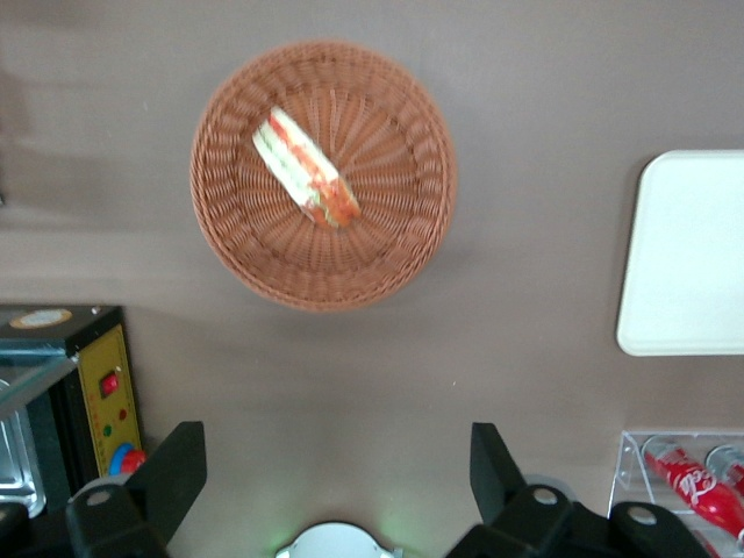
The basket at (238, 250) would end up on which side, left or right, if the picture were turned through 180°?
Right
Scanning the camera image from right to left, does the sandwich at (307, 169) show up later than the gripper?
Yes
